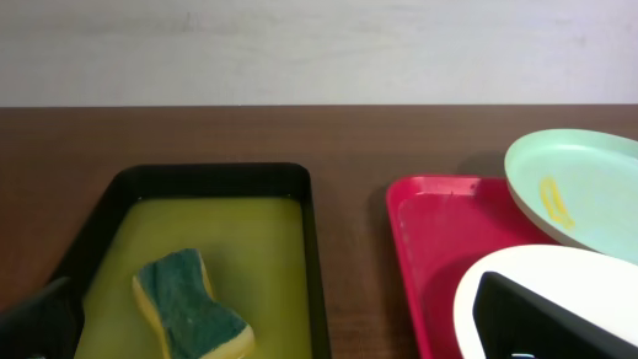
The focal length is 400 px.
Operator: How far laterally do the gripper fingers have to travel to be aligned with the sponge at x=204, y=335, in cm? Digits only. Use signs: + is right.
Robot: -4.7
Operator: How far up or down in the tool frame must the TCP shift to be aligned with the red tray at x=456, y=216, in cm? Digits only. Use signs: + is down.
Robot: 14.7
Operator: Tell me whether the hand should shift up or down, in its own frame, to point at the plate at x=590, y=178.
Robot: down
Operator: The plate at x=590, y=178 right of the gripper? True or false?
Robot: True.
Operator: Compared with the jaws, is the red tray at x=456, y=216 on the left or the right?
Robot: right
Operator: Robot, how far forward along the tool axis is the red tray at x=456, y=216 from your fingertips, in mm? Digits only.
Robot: 244
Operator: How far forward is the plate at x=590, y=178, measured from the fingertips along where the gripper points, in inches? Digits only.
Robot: 11.0
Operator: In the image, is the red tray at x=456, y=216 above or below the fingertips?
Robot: Above.
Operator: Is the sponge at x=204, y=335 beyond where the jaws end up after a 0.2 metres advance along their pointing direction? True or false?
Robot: False.
